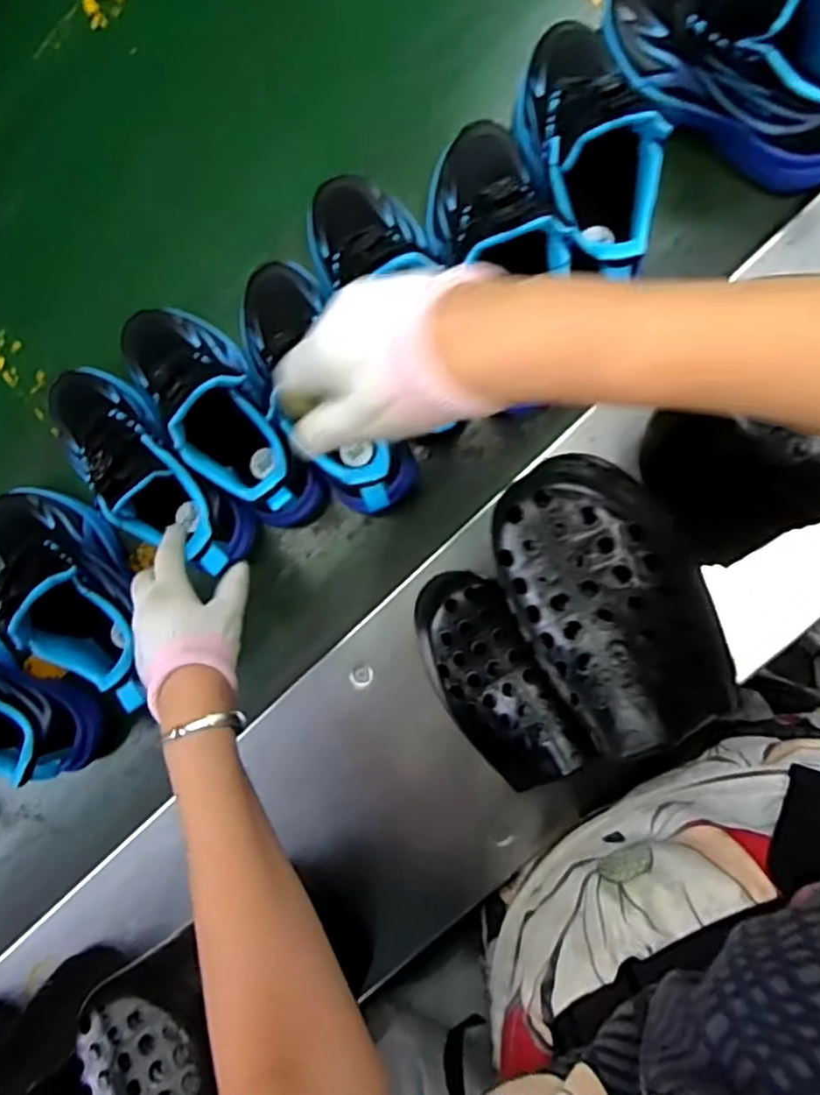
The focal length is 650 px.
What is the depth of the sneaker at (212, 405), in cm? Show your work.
Edge pixels: (152, 309), (288, 527)
Real size across the view ≈ 20.9 cm
Size in the image = sqrt((288 - 152)^2 + (527 - 309)^2) = 257 px
Distance from the camera = focal length * real size / size in the image = 650 * 20.9 / 257 = 52.9 cm
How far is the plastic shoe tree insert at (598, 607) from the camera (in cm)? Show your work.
Edge pixels: (540, 464), (679, 740)
Real size across the view ≈ 15.2 cm
Size in the image = sqrt((679 - 540)^2 + (740 - 464)^2) = 309 px
Distance from the camera = focal length * real size / size in the image = 650 * 15.2 / 309 = 32.0 cm
